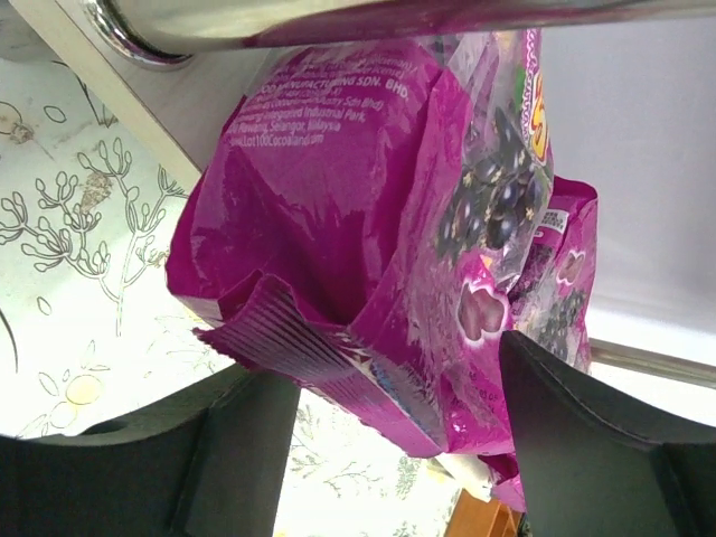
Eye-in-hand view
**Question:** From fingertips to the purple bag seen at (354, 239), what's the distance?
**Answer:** 2.8 in

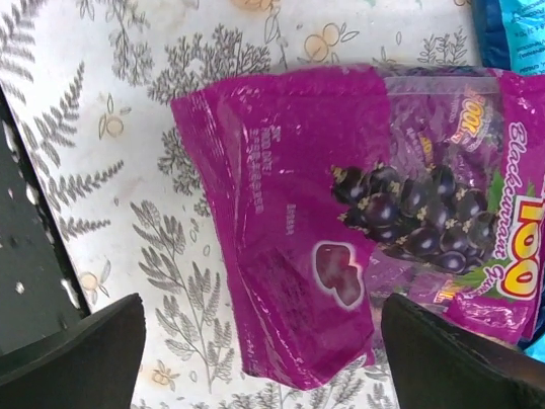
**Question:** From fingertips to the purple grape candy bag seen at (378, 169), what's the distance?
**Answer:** 2.6 in

